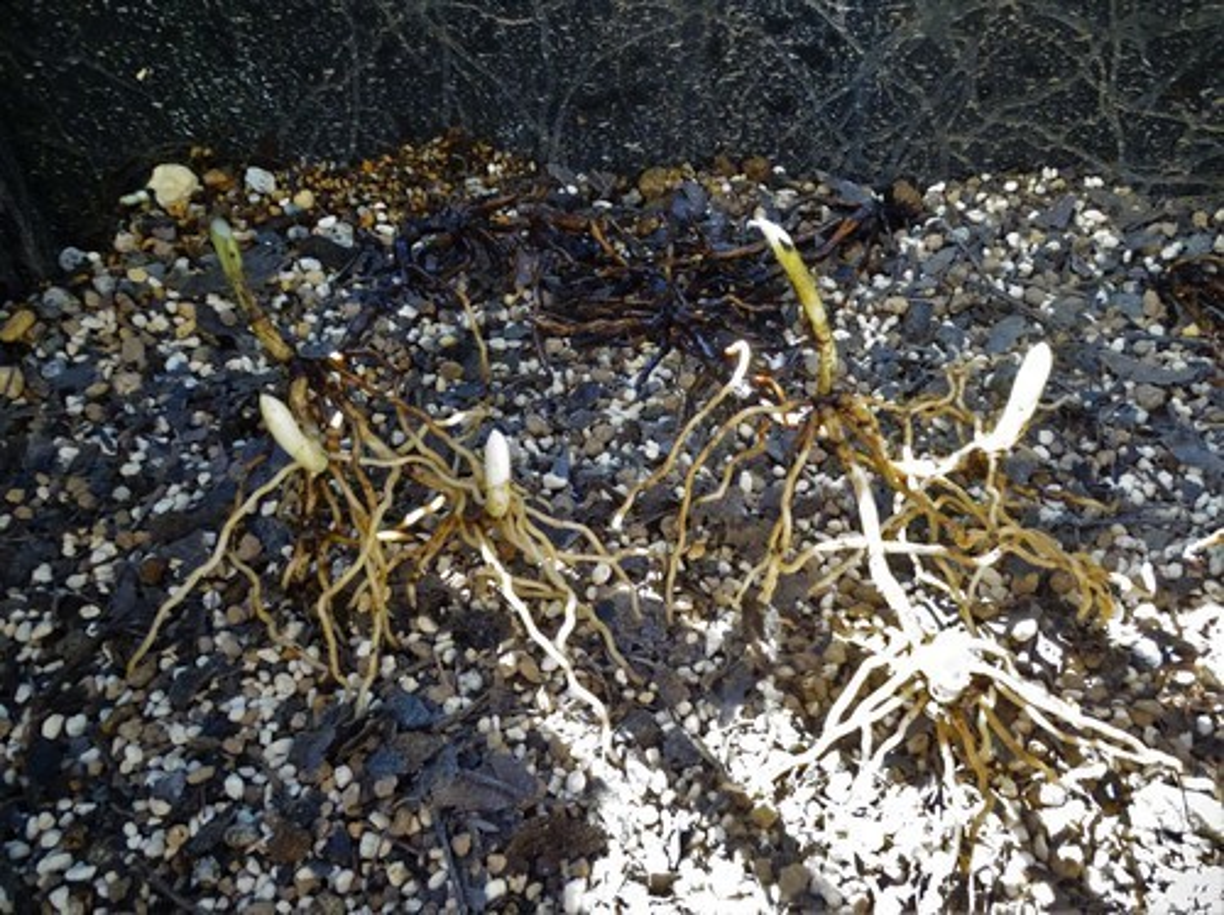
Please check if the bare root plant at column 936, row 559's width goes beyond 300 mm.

No.

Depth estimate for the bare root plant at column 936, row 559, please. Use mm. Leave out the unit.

620

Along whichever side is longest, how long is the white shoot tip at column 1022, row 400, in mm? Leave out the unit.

33

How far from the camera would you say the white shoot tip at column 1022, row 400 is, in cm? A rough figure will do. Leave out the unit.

56

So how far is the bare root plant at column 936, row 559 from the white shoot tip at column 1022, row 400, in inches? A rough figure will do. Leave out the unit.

3

